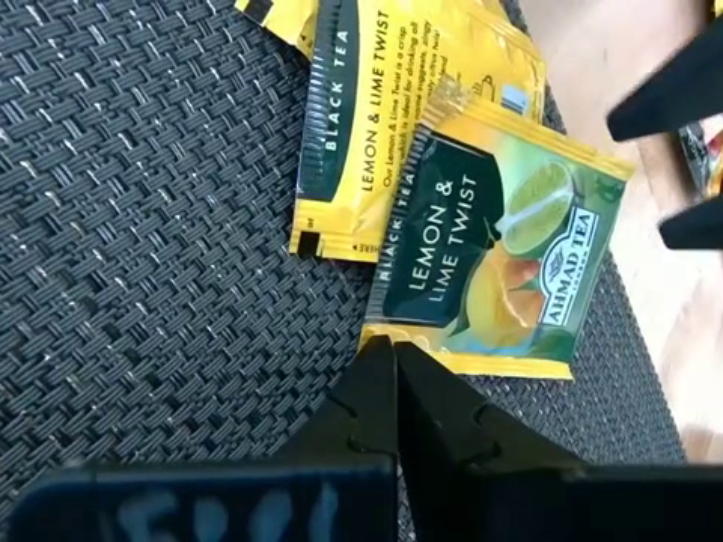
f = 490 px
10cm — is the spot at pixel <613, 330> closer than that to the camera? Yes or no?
no
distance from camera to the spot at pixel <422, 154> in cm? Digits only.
10.9
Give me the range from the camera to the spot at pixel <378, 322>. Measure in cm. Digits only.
11.3
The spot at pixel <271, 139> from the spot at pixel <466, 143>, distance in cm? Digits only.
4.5
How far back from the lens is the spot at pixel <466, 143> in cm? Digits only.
11.4
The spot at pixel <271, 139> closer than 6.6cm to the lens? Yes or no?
no
